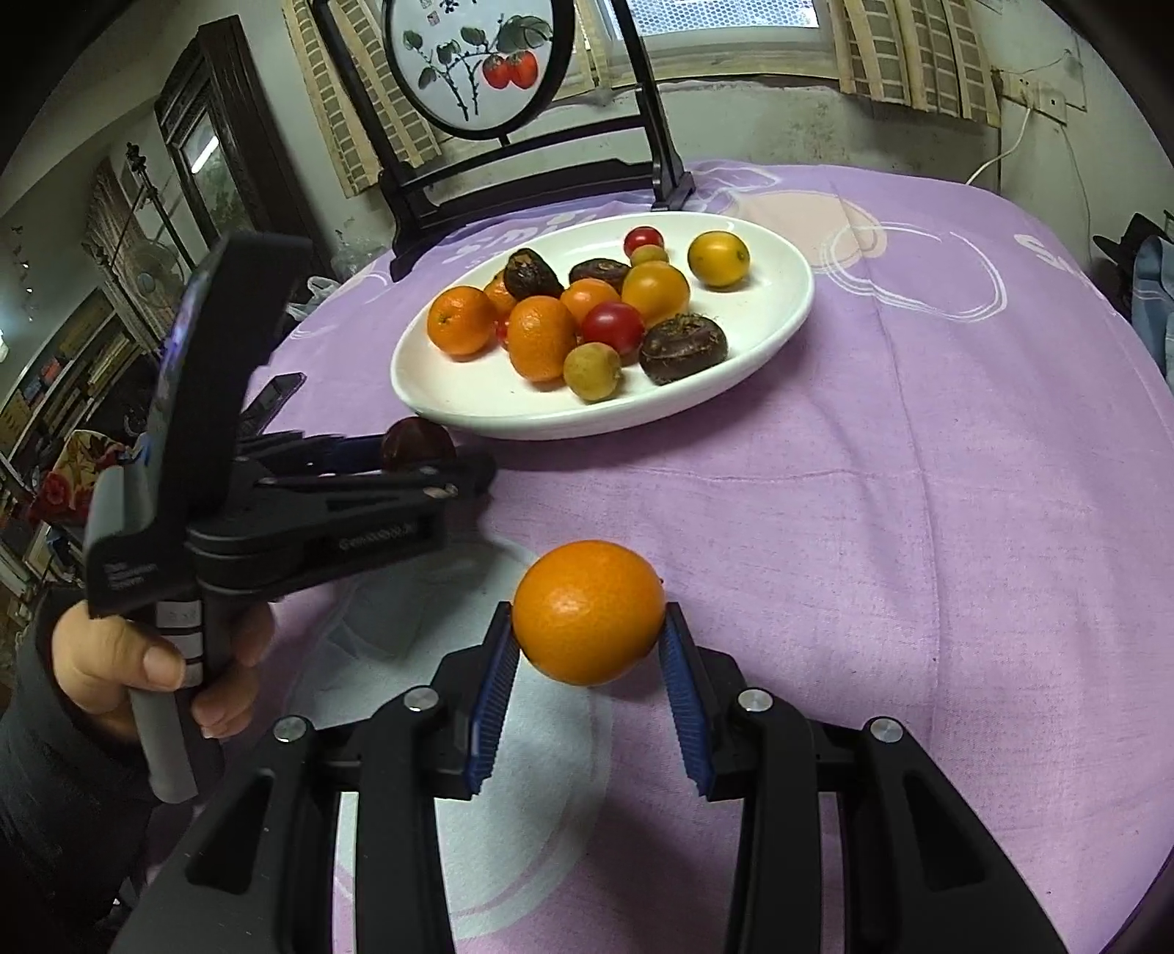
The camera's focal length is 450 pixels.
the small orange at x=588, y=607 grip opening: 3.9 cm
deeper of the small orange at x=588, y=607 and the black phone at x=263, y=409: the black phone
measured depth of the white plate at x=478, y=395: 24.5 cm
